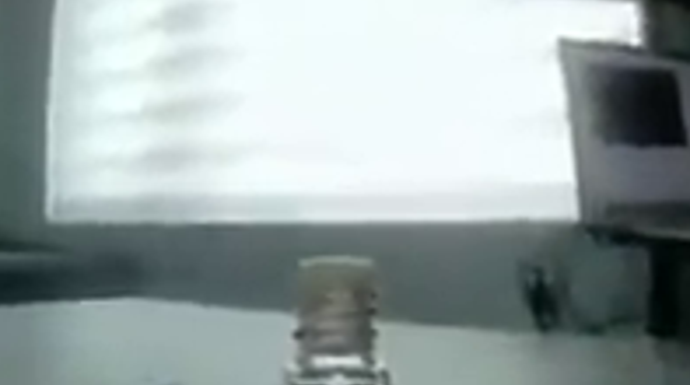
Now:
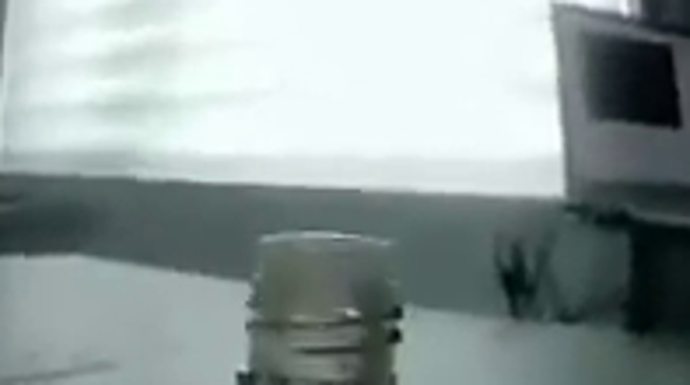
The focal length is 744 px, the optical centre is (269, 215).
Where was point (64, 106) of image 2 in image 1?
[111, 157]
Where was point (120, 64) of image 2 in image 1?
[162, 115]
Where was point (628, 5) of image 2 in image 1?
[632, 36]
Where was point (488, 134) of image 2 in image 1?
[504, 165]
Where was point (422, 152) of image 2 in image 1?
[452, 186]
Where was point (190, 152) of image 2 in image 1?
[234, 197]
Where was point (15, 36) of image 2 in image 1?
[59, 93]
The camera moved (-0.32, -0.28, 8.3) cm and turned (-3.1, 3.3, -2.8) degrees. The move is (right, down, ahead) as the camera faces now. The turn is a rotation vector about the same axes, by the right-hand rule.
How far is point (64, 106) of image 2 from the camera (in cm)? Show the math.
Match in image 1: (111, 157)
Lens distortion: small
With the camera's turn undone = (111, 157) rotated by (3.1, -3.3, 2.8) degrees = (69, 106)
Disparity in x = 69 - 64 = 5 px, too small to triangulate
Depth by eye ≈ 195.6 cm
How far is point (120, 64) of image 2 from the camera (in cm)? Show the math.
Match in image 1: (162, 115)
Lens distortion: small
With the camera's turn undone = (162, 115) rotated by (3.1, -3.3, 2.8) degrees = (123, 66)
Disparity in x = 123 - 120 = 3 px, too small to triangulate
Depth by eye ≈ 182.5 cm
